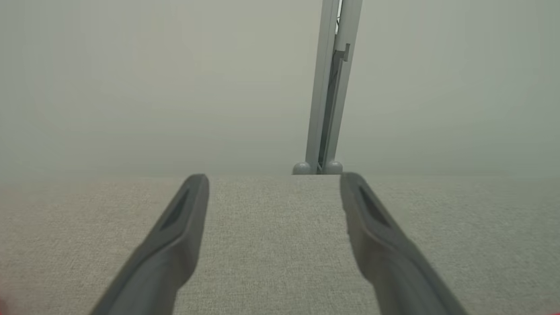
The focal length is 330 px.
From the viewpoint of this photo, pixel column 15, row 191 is 40 cm away.
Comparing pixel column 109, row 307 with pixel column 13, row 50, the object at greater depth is pixel column 13, row 50.
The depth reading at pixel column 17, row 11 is 57 cm.
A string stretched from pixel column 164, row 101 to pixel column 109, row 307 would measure 65 cm.
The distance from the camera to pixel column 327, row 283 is 27 cm.
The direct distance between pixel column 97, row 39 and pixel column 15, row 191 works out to 32 cm.
